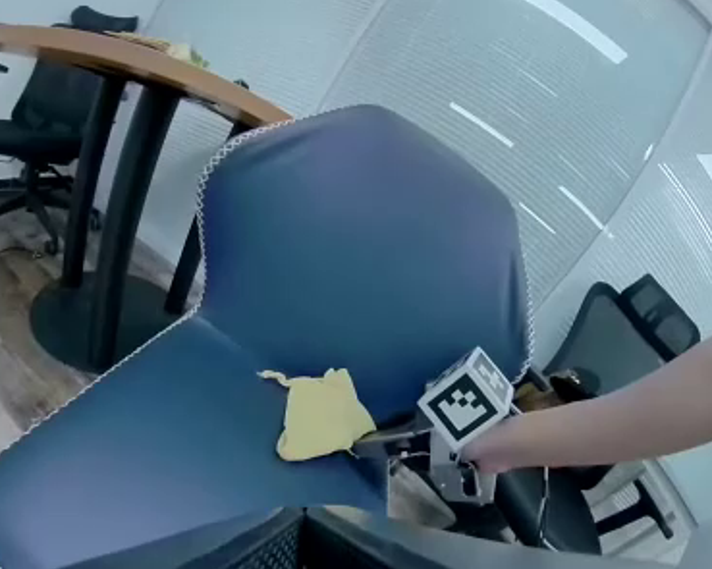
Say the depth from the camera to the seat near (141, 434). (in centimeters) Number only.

20.0

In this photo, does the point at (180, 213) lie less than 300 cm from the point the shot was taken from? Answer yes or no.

yes

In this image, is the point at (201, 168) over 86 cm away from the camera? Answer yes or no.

yes

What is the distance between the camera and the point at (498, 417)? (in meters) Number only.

0.256

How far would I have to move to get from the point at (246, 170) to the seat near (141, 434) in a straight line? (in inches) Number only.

12.3

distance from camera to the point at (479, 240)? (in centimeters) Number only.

38.9

